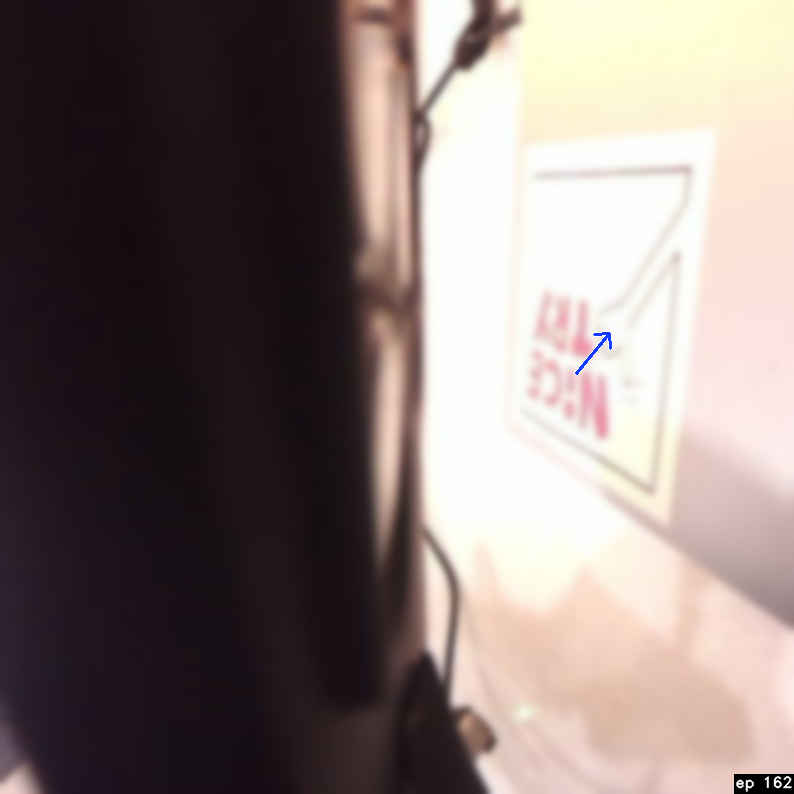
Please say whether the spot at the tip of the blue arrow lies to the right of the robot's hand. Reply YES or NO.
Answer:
YES
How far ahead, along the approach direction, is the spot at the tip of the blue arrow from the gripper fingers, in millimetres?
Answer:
117
